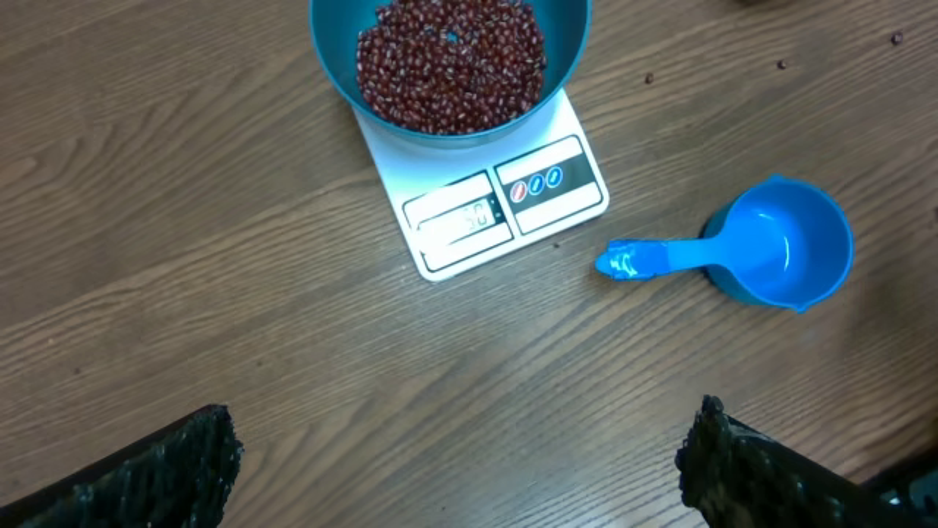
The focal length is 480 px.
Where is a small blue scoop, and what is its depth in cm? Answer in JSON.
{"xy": [773, 250], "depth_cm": 36.5}
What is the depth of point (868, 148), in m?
0.378
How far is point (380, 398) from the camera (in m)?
0.353
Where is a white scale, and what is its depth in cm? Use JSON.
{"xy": [484, 198], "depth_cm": 35.3}
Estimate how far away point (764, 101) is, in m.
0.382
